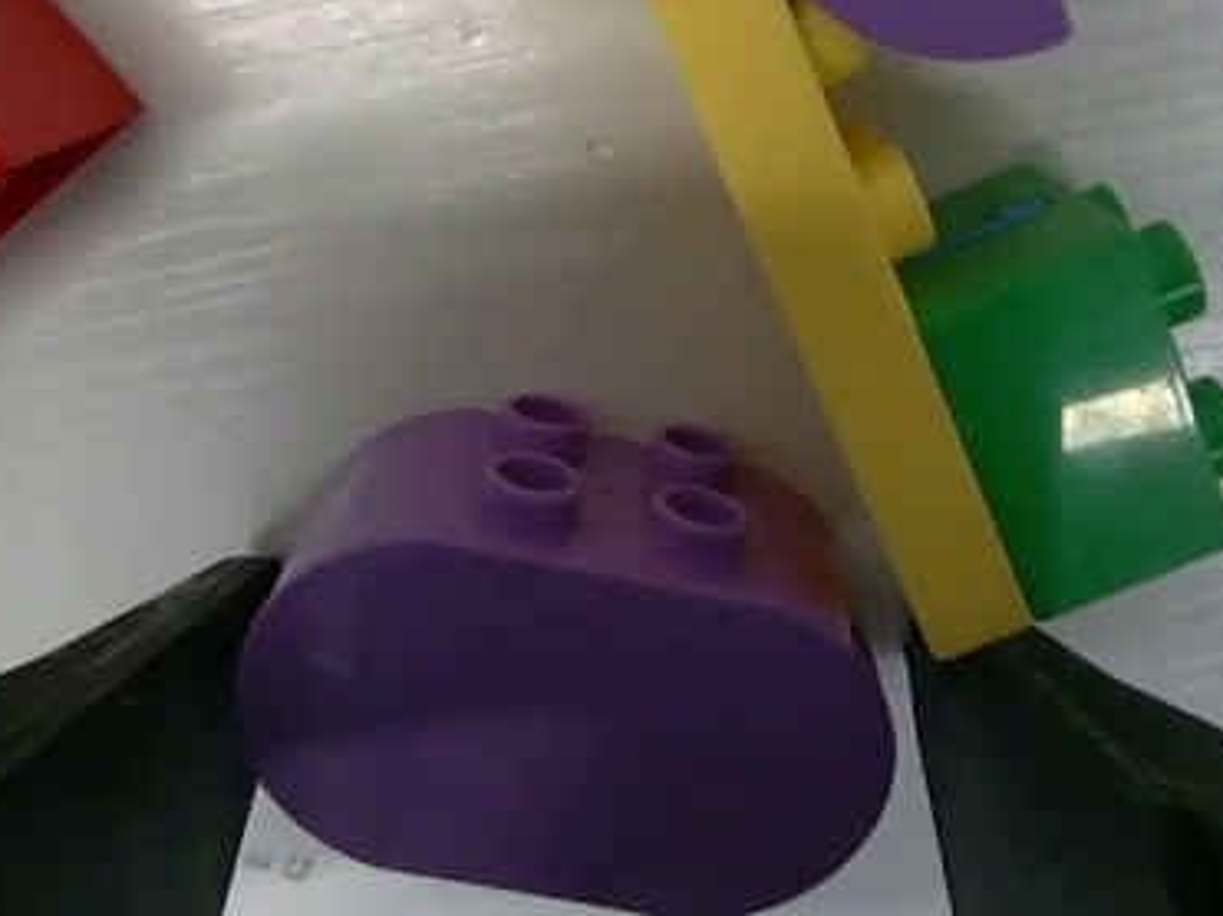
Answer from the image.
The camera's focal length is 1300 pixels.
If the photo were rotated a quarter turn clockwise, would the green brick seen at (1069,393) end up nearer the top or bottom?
bottom

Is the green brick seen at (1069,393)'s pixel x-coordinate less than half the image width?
no

